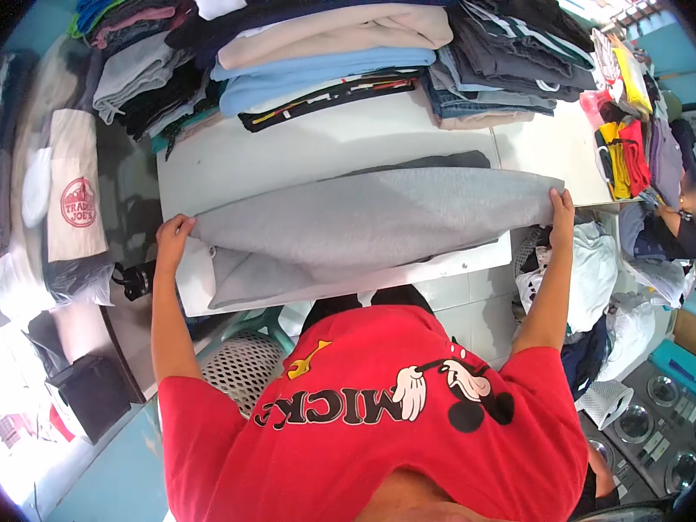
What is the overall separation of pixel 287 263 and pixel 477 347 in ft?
4.09

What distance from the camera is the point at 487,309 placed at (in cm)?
124.0

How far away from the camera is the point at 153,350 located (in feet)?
0.97

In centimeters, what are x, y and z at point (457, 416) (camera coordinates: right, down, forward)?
(10.5, 14.9, 20.9)

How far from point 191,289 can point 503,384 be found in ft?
2.09

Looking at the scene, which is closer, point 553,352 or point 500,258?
point 553,352

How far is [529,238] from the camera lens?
1.02 meters

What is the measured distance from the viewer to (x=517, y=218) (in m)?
0.42

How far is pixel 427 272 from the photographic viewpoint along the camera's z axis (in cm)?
53.0

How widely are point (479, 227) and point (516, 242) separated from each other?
887mm

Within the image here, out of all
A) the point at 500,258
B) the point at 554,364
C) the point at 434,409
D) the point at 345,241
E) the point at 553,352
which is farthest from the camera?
the point at 500,258

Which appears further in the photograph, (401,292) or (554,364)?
(401,292)

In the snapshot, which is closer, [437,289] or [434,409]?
[434,409]

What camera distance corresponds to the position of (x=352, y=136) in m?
0.49

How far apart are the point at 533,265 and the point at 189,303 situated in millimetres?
1199

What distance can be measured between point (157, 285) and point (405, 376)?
15.58 inches

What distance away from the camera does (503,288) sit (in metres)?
1.21

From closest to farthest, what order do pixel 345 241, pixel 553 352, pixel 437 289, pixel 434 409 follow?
pixel 434 409 → pixel 553 352 → pixel 345 241 → pixel 437 289

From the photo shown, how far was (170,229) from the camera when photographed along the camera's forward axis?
1.306 ft

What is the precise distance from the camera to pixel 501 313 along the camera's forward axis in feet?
4.03

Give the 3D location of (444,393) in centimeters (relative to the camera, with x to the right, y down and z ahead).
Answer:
(10.0, 13.7, 23.7)

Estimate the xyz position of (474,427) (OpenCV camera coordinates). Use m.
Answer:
(0.117, 0.154, 0.192)

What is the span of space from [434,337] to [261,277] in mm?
330
